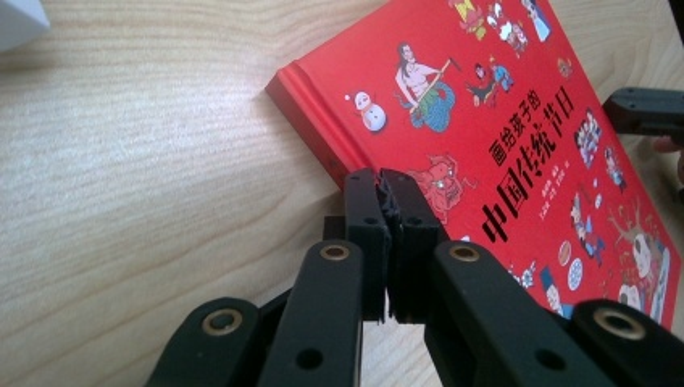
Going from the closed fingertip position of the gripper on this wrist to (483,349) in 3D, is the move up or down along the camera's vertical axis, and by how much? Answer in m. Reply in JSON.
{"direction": "down", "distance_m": 0.021}

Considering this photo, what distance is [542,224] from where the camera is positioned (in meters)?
0.15

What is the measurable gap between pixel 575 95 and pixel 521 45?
50mm

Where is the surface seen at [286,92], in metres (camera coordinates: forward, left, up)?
(0.094, 0.015, 0.027)

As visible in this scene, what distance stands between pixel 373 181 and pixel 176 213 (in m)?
0.05

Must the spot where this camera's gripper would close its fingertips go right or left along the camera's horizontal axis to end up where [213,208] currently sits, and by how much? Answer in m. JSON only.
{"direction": "left", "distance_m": 0.044}

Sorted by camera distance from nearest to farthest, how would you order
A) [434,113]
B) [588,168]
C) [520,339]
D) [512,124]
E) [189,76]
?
[520,339] < [189,76] < [434,113] < [512,124] < [588,168]

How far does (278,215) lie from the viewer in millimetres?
103

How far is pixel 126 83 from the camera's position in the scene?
0.09 metres

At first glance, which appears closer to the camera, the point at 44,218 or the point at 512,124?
the point at 44,218

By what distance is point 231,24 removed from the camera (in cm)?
10.4

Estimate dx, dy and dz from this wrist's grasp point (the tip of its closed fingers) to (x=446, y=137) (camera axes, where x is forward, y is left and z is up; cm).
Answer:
(1.0, -2.6, 2.1)

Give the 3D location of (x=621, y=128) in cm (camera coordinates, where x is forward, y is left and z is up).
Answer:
(21.6, -17.4, 4.1)

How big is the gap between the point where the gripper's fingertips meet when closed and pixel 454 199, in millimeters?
28

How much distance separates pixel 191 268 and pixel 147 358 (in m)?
0.02

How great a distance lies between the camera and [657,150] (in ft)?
0.89

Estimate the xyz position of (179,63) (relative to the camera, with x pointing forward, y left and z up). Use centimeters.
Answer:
(9.4, 4.4, 3.5)

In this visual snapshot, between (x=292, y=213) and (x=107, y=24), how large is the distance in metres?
0.07

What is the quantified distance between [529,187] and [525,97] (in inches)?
1.76

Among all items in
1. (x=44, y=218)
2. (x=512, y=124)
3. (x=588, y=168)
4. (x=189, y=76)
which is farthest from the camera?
(x=588, y=168)

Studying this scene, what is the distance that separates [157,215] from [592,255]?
7.73 inches

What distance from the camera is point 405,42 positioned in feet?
0.39

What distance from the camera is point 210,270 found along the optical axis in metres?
0.09

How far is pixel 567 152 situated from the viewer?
7.00 inches

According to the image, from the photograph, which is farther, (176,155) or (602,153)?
(602,153)

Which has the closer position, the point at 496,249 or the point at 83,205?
the point at 83,205

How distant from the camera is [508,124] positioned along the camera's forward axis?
0.498 ft
